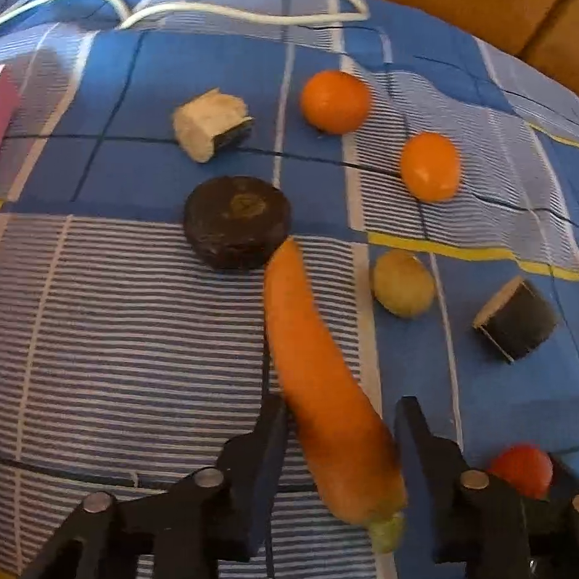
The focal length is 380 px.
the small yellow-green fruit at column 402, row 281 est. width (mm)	29
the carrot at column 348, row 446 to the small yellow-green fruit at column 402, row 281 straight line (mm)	71
